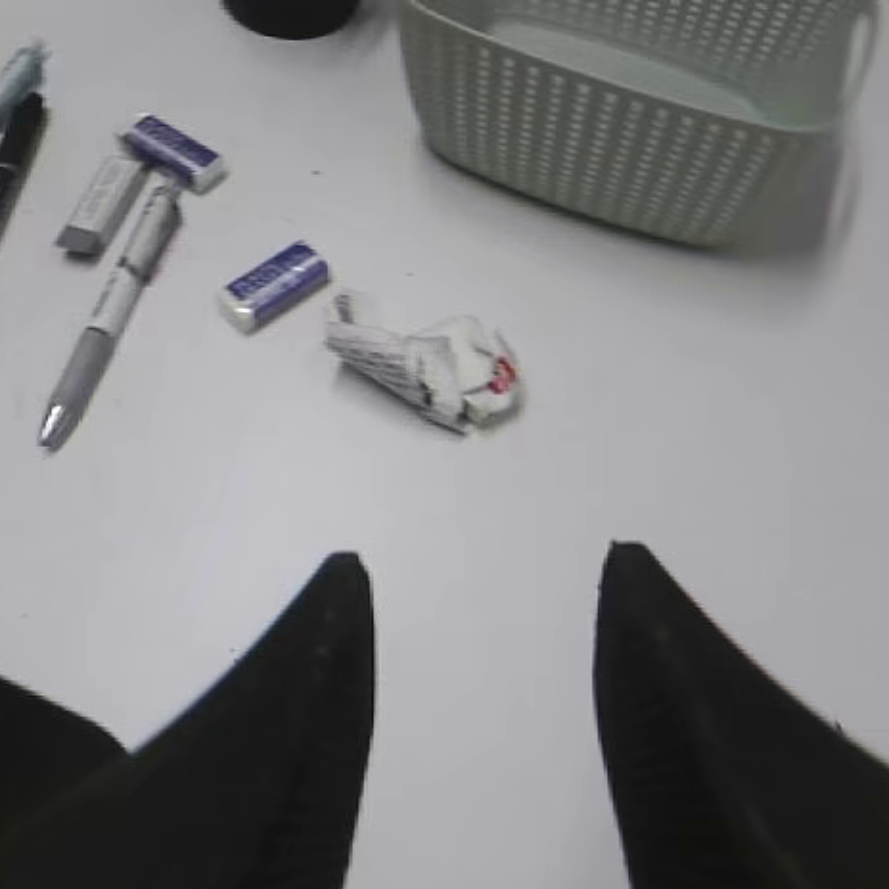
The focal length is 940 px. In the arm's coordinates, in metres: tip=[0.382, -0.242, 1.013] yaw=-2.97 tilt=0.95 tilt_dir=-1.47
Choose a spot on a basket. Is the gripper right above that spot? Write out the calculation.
Basket: at (648, 135)
Where the gripper would land: (412, 841)
Offset right in the image ≈ 0.090 m
Offset up in the image ≈ 0.266 m
Image right, in the arm's axes = (cos(yaw), sin(yaw)) = (cos(-2.97), sin(-2.97)) = (-0.985, -0.171)
Image up, in the arm's axes = (-sin(yaw), cos(yaw)) = (0.171, -0.985)
Move = offset right · image right + offset up · image up = 0.090 · (-0.985, -0.171) + 0.266 · (0.171, -0.985) = (-0.043, -0.277) m
Target = tip + move = (0.382, -0.242) + (-0.043, -0.277) = (0.339, -0.519) m
Distance to move = √((-0.043)² + (-0.277)²) = 0.280 m
Lined up (within 0.02 m)? 0.280 ≥ 0.02, so no
